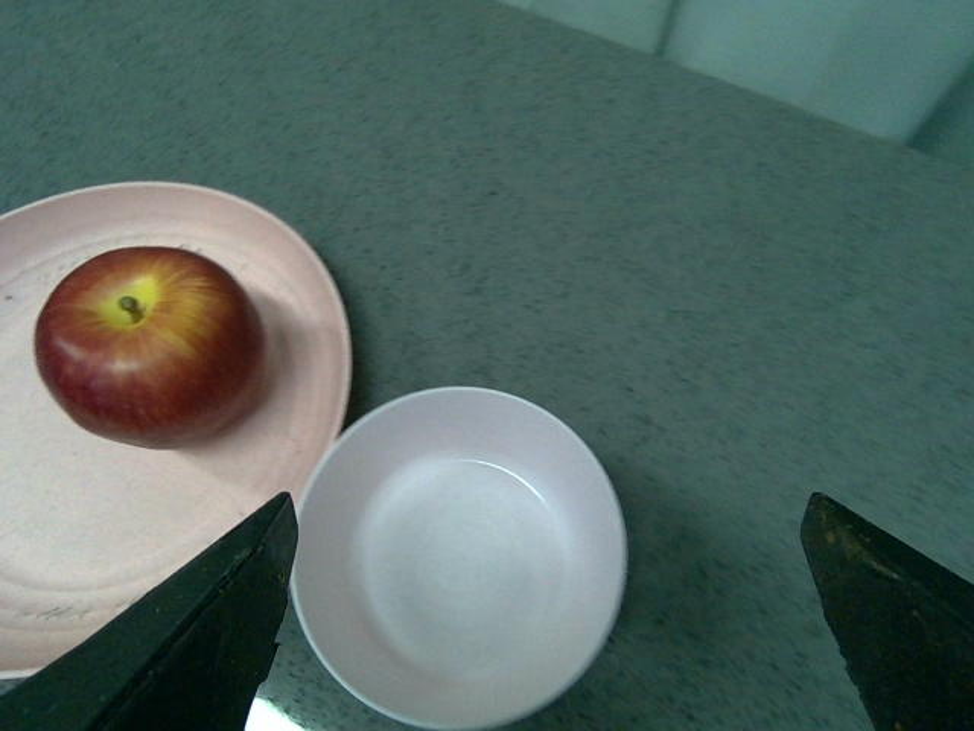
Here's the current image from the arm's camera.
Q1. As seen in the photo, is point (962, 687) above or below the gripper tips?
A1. In the photo, point (962, 687) is below the gripper tips.

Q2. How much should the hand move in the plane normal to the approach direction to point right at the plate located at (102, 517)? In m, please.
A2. Shift 0.174 metres to the left and 0.114 metres down.

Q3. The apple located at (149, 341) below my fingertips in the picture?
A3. No.

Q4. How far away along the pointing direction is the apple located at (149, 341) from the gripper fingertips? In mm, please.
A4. 111 millimetres.

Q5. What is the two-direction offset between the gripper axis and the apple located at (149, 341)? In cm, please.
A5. To line the gripper up with the apple located at (149, 341) in its own frame, it should move 12.6 centimetres to the left and 2.6 centimetres down.

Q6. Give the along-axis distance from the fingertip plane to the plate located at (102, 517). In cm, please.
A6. About 11.7 centimetres.

